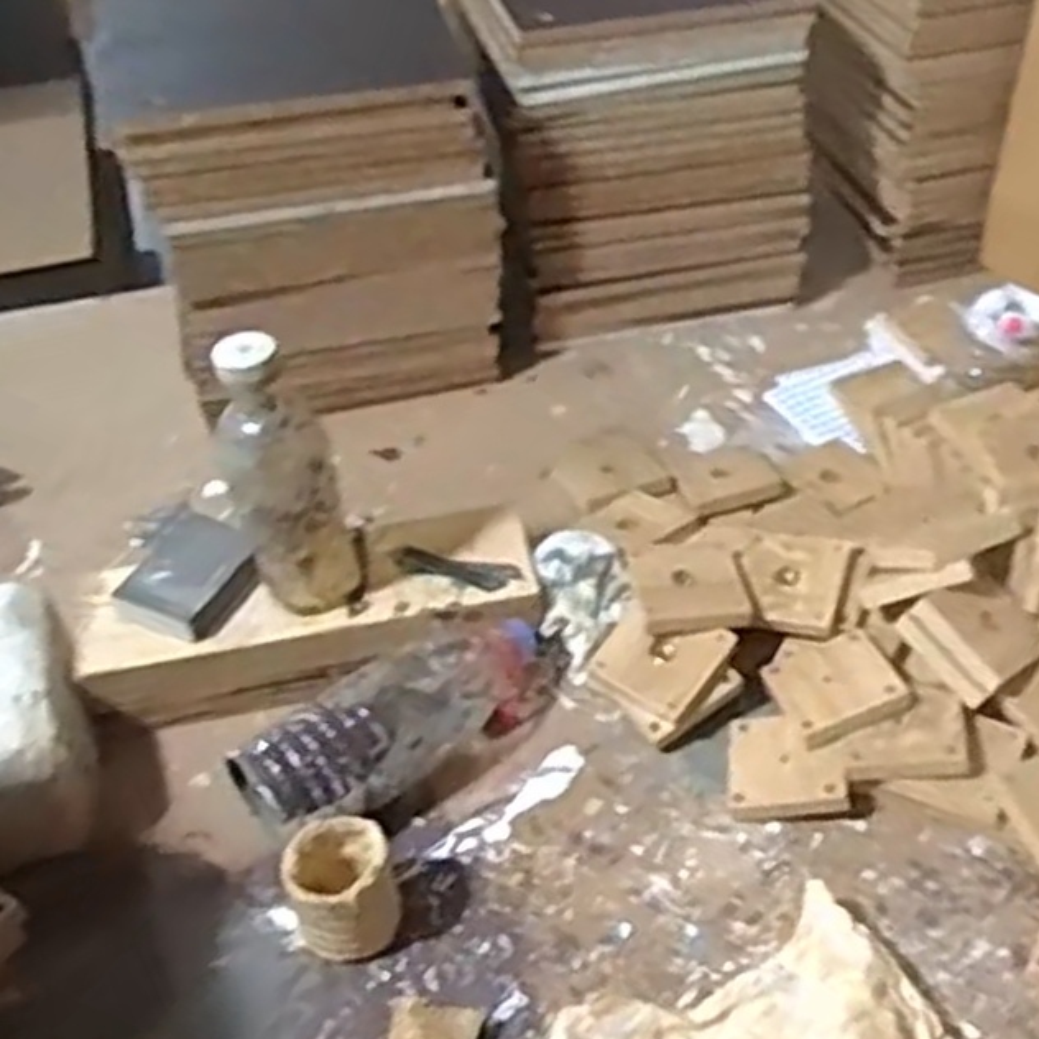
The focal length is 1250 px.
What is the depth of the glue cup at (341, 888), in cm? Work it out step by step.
Edge pixels: (340, 814), (340, 963)
True size ~ 9.3 cm
Size in pixels = 963 - 814 = 149 px
Distance from the camera = focal length * true size / size in pixels = 1250 * 9.3 / 149 = 78.0 cm
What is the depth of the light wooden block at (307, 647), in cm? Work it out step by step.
Edge pixels: (74, 678), (531, 565)
True size ~ 35.9 cm
Size in pixels = sqrt((531 - 74)**2 + (678 - 565)**2) = 471 px
Distance from the camera = focal length * true size / size in pixels = 1250 * 35.9 / 471 = 95.3 cm
